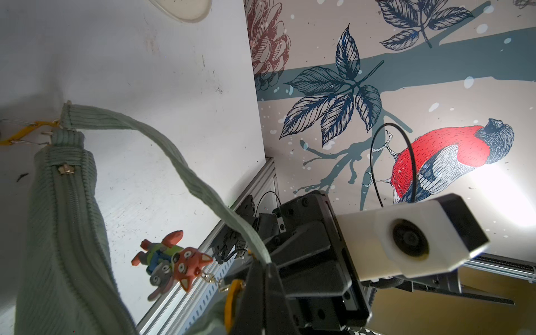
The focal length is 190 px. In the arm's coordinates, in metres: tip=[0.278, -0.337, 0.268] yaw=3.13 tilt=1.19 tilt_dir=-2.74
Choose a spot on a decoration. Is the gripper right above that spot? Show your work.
Decoration: at (170, 260)
Where the gripper would land: (44, 206)
Gap right in the picture: about 0.007 m
Gap up in the picture: about -0.017 m
Picture right, in the arm's axes = (cos(yaw), sin(yaw)) = (cos(3.13), sin(3.13)) = (-1.000, 0.012)
Picture up, in the arm's axes = (-sin(yaw), cos(yaw)) = (-0.012, -1.000)
Move = gap right * picture right + gap up * picture up = 0.007 * (-1.000, 0.012) + (-0.017) * (-0.012, -1.000) = (-0.007, 0.017) m
Target = tip + move = (0.278, -0.337) + (-0.007, 0.017) = (0.271, -0.320) m
Distance to move = sqrt((-0.007)^2 + 0.017^2) = 0.018 m
Lined up (within 0.02 m)? 0.018 < 0.02, so yes
